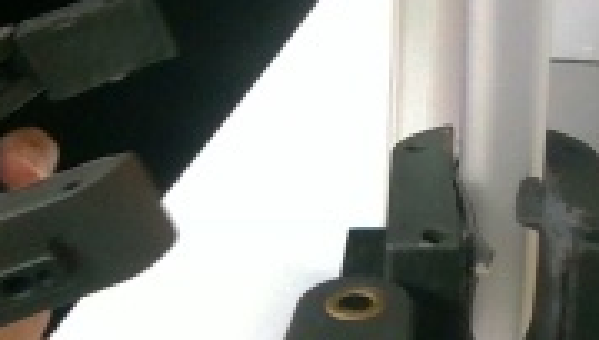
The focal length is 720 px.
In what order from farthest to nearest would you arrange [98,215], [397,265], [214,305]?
[214,305]
[98,215]
[397,265]

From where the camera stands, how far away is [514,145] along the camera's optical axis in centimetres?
8.5

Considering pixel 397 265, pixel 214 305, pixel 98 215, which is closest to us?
pixel 397 265

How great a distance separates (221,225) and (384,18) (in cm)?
18.1

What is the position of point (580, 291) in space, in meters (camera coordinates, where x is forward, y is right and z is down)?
(0.072, 0.029, 0.013)

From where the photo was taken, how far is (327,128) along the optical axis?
46.4 cm

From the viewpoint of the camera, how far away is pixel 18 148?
0.747ft

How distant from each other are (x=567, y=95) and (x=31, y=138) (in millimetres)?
169

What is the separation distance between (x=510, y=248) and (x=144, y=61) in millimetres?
172

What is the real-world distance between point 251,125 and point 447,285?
1.493ft

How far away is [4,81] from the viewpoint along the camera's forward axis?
0.228m

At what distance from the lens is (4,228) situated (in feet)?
0.452

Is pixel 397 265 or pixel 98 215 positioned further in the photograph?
pixel 98 215

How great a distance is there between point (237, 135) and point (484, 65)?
0.451m

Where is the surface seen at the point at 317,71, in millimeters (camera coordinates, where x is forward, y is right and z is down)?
(516, 15, -70)

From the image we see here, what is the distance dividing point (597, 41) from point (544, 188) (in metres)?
0.236

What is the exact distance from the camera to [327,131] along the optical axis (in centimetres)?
46.1

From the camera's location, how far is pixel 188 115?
1020mm

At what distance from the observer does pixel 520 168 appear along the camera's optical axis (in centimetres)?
8.6

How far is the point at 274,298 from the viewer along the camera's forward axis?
1.297 ft

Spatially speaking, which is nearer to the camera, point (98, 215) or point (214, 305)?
point (98, 215)

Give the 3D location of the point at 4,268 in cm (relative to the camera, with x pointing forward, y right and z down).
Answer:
(14.0, -5.2, 1.8)
